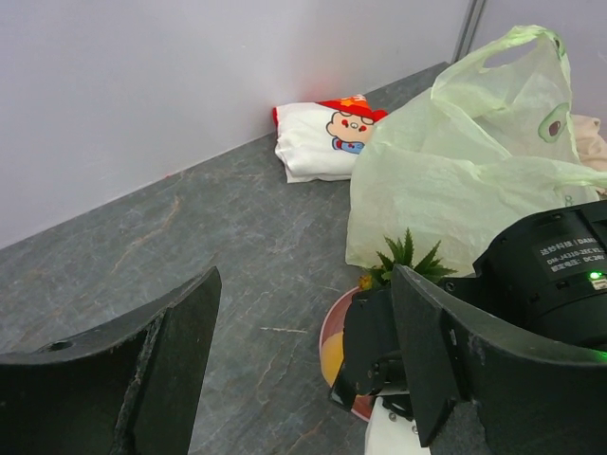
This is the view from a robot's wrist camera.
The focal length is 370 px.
[request] The gripper needs to line up with the orange-yellow fruit at column 332, row 351; what side-to-side move does that take?
[reply] Right: 1.2 inches.
[request] how far is the bag at column 477, row 155 away from the gripper tips
[reply] 15.1 inches.
[request] Tell me how much farther the gripper must advance to line up with the pink plate at column 334, row 321.
[reply] 5.9 inches.
